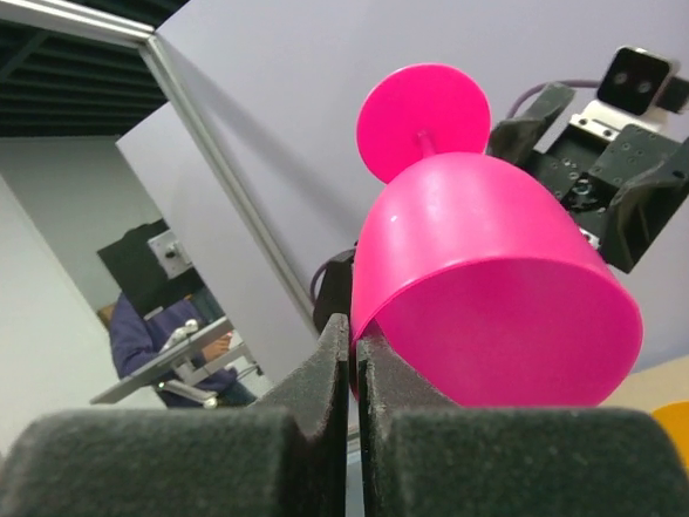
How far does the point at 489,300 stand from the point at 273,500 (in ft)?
0.514

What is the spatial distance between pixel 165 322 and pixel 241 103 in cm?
90.5

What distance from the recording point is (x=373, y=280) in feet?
0.429

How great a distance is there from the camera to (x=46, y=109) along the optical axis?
3.647m

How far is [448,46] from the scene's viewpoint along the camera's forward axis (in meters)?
0.747

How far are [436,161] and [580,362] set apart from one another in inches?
3.32

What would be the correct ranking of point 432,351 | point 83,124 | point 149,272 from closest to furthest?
point 432,351 → point 149,272 → point 83,124

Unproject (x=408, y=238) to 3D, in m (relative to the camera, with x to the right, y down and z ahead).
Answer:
(0.018, -0.006, 0.129)

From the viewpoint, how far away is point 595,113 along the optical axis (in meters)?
0.350

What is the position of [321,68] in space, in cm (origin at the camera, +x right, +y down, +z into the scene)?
(-4.0, -33.6, 81.9)

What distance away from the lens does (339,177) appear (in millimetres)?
863

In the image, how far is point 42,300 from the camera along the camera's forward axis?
10.360 feet

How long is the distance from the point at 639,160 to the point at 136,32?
902 millimetres

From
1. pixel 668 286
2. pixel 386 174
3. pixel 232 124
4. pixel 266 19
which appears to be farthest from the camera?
pixel 232 124

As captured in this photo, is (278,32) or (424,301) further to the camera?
(278,32)

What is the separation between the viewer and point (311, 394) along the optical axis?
83mm

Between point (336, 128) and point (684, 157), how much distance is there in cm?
62.6

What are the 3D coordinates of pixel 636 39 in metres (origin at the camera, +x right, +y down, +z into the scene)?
(0.436, -0.327, 0.670)

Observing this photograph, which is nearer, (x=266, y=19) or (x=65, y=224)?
(x=266, y=19)

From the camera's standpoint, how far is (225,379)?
1501 mm

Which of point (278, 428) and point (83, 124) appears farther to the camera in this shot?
point (83, 124)

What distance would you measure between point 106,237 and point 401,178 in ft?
14.078

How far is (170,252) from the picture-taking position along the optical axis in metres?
1.438
